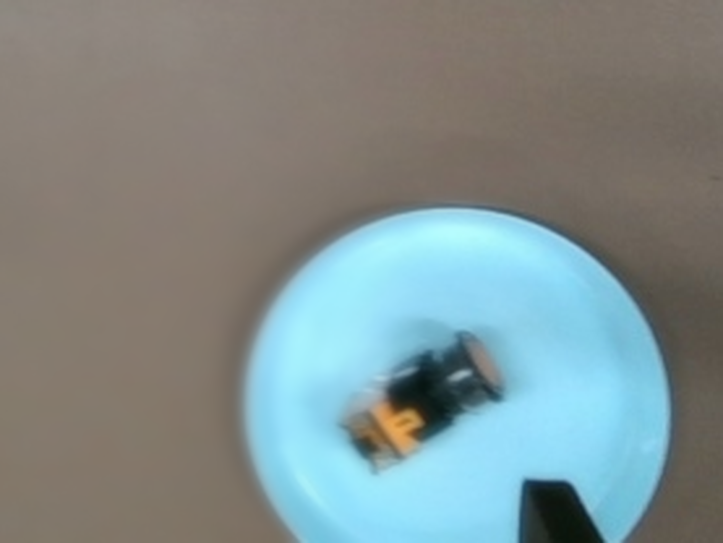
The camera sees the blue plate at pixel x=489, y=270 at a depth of 457 mm.
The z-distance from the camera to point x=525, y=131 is 452 mm.
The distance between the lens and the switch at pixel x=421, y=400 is 441 mm.
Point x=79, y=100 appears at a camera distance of 458 mm.
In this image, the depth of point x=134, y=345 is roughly 483 mm.
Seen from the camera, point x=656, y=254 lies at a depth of 461 mm.
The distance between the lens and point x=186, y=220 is 468 mm.
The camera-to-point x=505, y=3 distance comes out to 440 mm.
